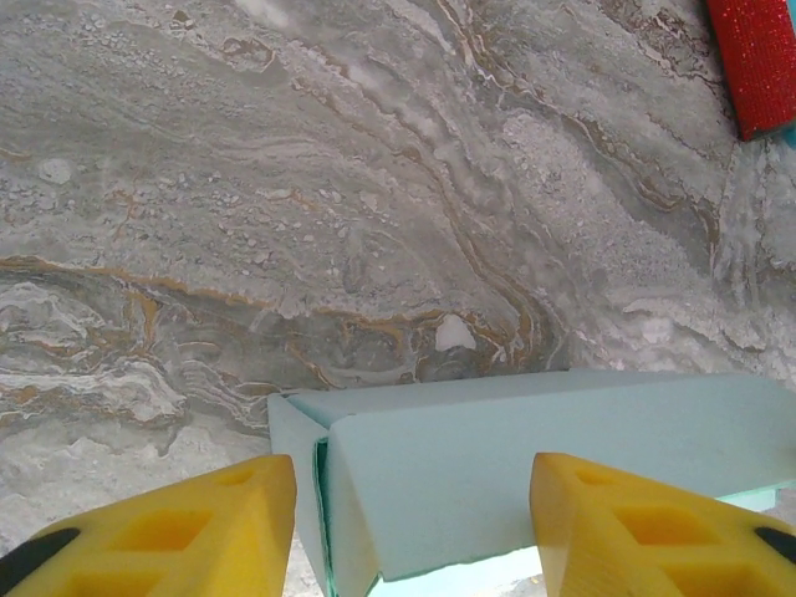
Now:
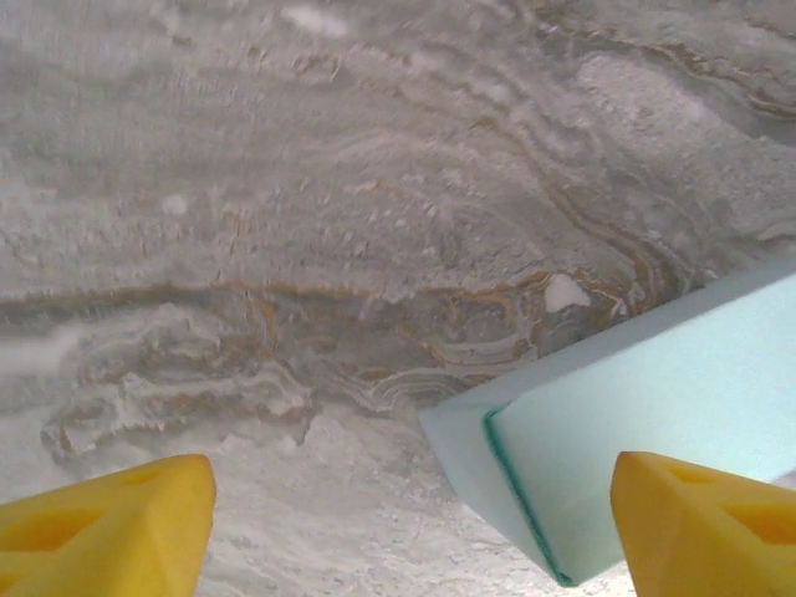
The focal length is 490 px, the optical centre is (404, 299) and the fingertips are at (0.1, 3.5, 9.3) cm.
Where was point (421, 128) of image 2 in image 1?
[346, 145]
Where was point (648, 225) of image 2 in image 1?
[538, 282]
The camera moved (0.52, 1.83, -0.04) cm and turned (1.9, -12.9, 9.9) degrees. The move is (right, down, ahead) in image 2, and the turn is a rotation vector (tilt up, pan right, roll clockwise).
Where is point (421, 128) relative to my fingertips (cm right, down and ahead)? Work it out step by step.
In image 1: (346, 145)
Lens distortion: small
Corrected for the turn = (346, 145) rotated by (-1.9, 12.9, -9.9) degrees = (432, 166)
Parallax in y = 166 - 128 = 38 px
Pixels from centre = 166 - 299 = -133 px
Depth = (focal length · move down - pixels from centre · move ahead) / parallax = (490 · 1.83 - (-133) · (-0.04)) / 38 = (896.7 - 5.32) / 38 = 891.38 / 38 = 23.5 cm
Right of the camera = (x - centre x) · depth / focal length = (421 - 404) · 23.5 / 490 = 0.8 cm
Down from the camera = (y - centre y) · depth / focal length = (128 - 299) · 23.5 / 490 = -8.2 cm
Offset = (right, down, depth) - fingertips = (0.8, -8.2, 23.5) - (0.1, 3.5, 9.3) = (0.7, -11.7, 14.2) cm
Between the fingers? no
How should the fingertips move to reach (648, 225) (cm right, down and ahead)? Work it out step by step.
In image 1: (538, 282)
Lens distortion: small
Corrected for the turn = (538, 282) rotated by (-1.9, 12.9, -9.9) degrees = (662, 262)
Parallax in y = 262 - 225 = 37 px
Pixels from centre = 262 - 299 = -37 px
Depth = (focal length · move down - pixels from centre · move ahead) / parallax = (490 · 1.83 - (-37) · (-0.04)) / 37 = (896.7 - 1.48) / 37 = 895.22 / 37 = 24.2 cm
Right of the camera ≈ 12.2 cm
Down from the camera ≈ -3.7 cm
Offset = (right, down, depth) - fingertips = (12.2, -3.7, 24.2) - (0.1, 3.5, 9.3) = (12.1, -7.2, 14.9) cm
Between the fingers? no
